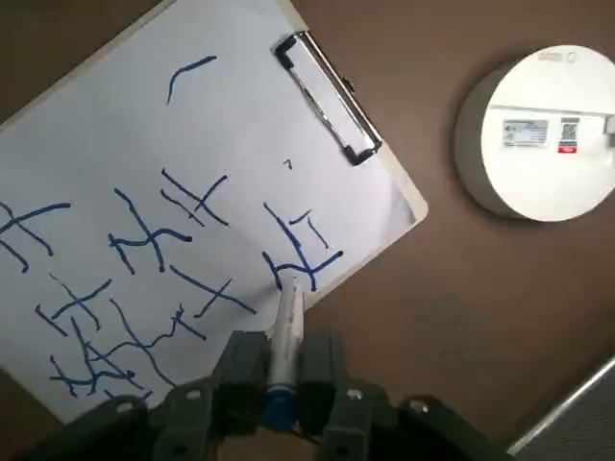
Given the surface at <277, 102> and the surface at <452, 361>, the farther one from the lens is the surface at <452, 361>.
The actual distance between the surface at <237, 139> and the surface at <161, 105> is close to 0.053 m.
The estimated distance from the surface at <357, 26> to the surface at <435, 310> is 0.219 m.
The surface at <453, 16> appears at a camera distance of 0.261 m.
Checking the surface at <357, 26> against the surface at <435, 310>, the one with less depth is the surface at <357, 26>.
